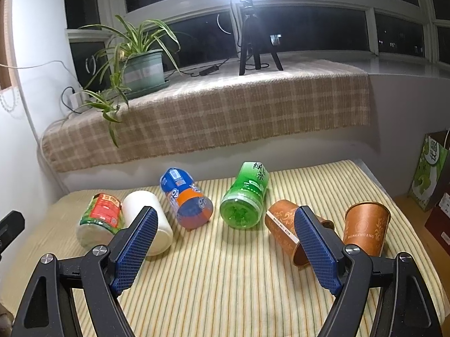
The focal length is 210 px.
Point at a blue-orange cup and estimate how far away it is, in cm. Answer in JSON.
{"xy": [186, 201], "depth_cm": 30.0}
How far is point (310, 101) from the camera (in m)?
0.390
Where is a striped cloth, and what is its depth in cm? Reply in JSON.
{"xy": [230, 290], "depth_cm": 21.7}
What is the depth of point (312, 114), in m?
0.403
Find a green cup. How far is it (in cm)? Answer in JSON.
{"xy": [245, 196], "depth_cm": 28.5}
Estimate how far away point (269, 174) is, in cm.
38.4
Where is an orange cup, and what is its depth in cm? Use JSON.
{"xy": [284, 229], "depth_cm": 23.3}
